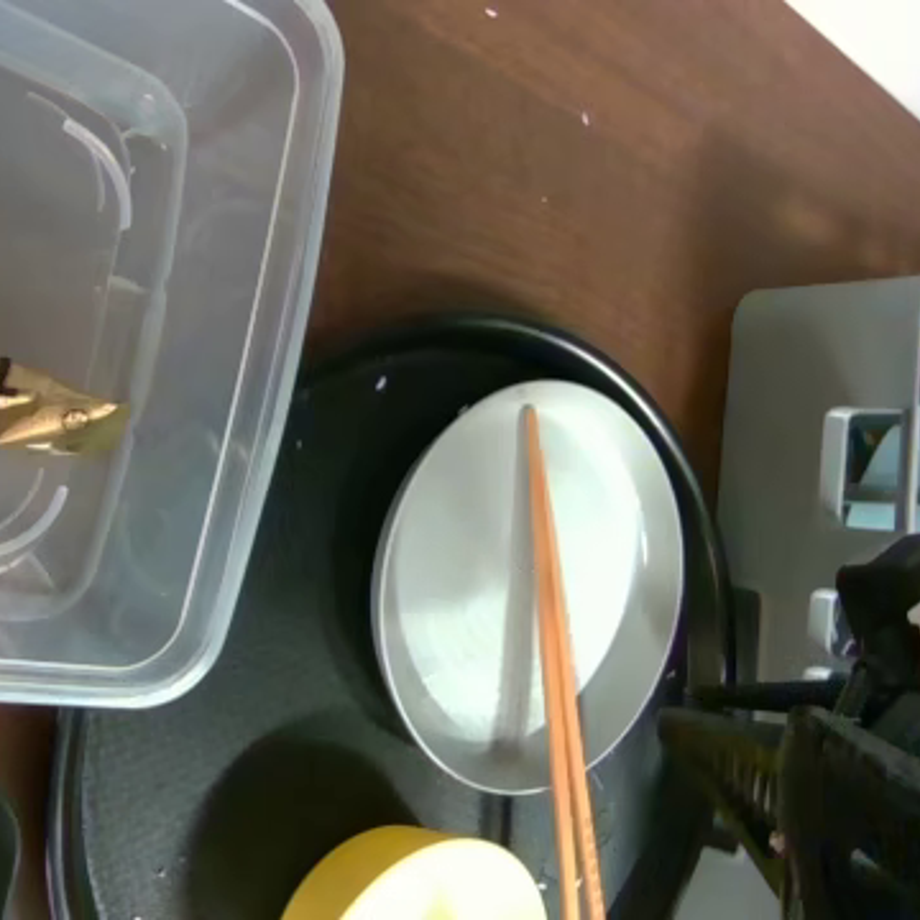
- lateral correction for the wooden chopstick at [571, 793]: Right.
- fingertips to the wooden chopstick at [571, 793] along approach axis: 8.0 inches.
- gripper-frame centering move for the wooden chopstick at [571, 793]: Right by 3.5 inches / down by 9.1 inches.
